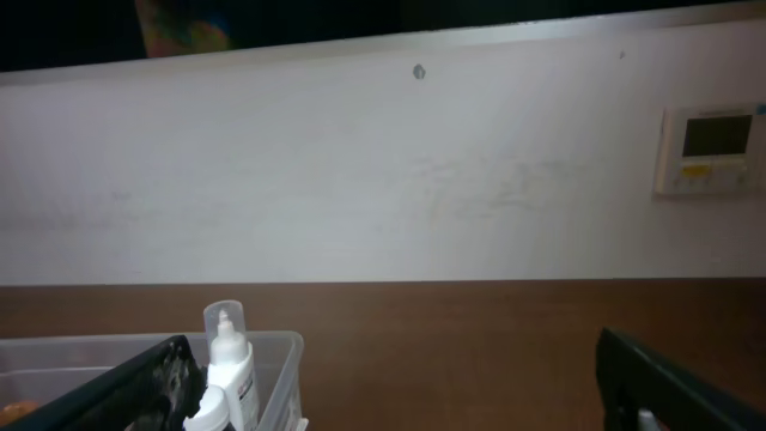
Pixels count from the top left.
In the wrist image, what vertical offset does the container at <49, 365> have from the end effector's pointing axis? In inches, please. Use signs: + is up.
-8.4
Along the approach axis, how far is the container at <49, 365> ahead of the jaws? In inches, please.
7.9
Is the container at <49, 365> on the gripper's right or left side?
left
